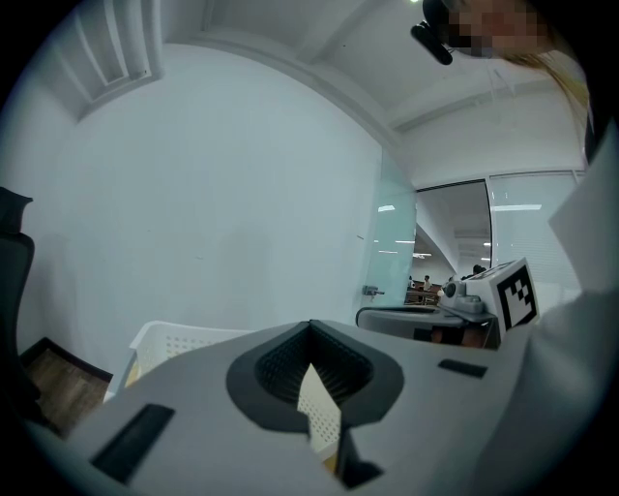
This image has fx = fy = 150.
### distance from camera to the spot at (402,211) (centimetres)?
136.6 cm

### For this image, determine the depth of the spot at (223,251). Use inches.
26.1 in

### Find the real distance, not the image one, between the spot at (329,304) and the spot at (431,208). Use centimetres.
296.9 cm

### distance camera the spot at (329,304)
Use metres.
1.018 m

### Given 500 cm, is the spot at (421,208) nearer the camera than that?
Yep

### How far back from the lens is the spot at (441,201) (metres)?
2.342 m

